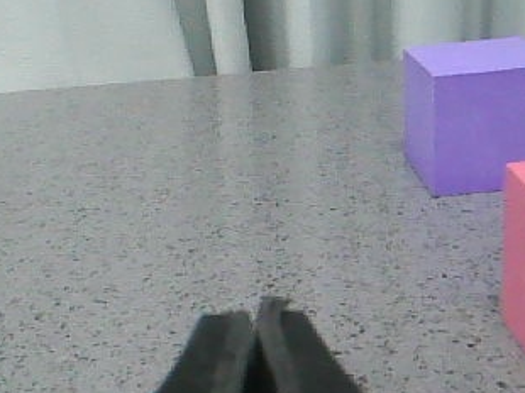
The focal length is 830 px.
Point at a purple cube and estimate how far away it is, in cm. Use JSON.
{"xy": [483, 102], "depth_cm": 37.9}
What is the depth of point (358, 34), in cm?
65.9
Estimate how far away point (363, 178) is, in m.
0.425
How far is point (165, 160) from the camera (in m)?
0.477
